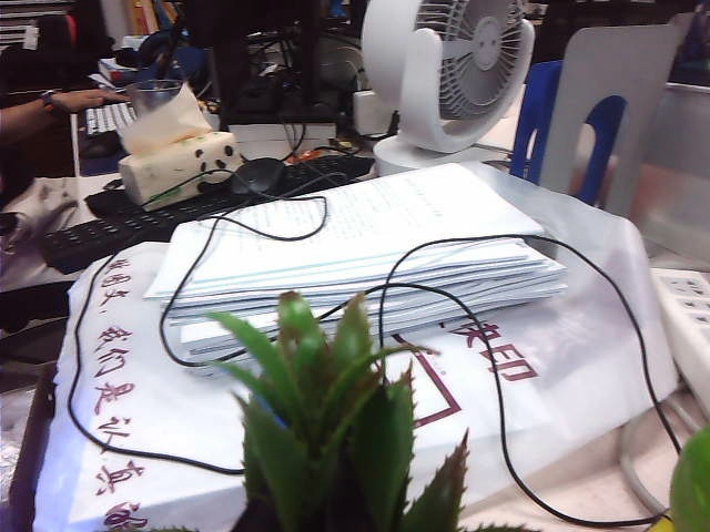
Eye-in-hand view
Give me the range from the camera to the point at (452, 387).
Roughly 13.8 inches.

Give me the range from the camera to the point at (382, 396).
Roughly 4.1 inches.

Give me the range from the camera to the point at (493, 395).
Roughly 13.6 inches.

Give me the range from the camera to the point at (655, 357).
Roughly 14.0 inches.

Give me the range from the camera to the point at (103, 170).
Roughly 34.5 inches.

